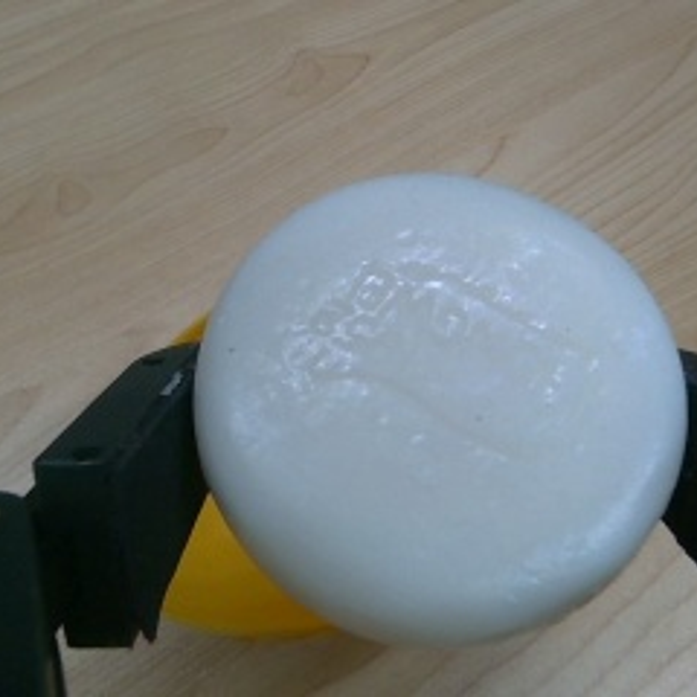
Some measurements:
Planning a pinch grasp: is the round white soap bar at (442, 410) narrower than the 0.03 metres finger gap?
nope
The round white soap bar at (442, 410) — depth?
Maybe 0.074 metres.
